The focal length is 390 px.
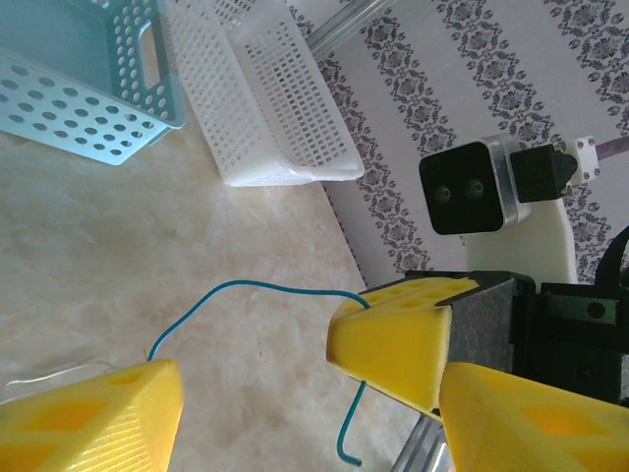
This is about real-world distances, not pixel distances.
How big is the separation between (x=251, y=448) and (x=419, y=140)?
1.900 ft

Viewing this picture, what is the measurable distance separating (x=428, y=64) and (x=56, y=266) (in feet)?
2.191

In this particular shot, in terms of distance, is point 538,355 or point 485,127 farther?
point 485,127

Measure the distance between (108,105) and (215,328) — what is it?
0.214m

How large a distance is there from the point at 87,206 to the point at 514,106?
2.088ft

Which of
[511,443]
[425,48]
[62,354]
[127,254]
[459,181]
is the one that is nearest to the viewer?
[511,443]

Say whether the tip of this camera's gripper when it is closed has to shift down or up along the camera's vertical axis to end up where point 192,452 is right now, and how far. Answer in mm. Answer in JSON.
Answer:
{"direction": "down", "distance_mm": 133}

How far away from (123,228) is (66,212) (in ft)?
0.154

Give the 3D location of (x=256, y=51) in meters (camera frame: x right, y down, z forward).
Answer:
(-0.088, -0.318, 0.652)

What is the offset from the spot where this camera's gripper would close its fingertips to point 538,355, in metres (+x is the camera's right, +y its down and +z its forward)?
(0.091, 0.012, 0.059)

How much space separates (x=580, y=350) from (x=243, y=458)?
292mm

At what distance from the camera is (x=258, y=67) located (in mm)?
651

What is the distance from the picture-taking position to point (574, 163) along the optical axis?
0.164 meters

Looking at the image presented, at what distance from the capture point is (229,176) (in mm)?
464

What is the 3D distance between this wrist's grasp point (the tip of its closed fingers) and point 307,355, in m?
0.392

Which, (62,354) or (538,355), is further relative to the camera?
(62,354)

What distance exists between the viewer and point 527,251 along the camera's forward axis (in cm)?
17.7

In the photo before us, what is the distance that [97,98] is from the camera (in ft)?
0.889

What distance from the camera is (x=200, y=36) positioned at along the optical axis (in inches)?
17.07

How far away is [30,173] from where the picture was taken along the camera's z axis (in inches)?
11.40

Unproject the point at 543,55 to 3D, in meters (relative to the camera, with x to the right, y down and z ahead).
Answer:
(0.372, -0.291, 0.605)

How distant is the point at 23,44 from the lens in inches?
12.81

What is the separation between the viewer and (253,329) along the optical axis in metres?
0.413

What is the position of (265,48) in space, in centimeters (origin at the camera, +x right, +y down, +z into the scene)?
(-7.1, -32.1, 64.7)

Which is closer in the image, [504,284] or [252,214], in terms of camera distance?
[504,284]

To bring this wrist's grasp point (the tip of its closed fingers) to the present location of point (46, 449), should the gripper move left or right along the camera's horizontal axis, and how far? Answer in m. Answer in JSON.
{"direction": "left", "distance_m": 0.041}

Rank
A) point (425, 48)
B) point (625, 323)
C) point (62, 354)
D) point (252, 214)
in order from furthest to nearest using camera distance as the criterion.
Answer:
point (425, 48), point (252, 214), point (62, 354), point (625, 323)
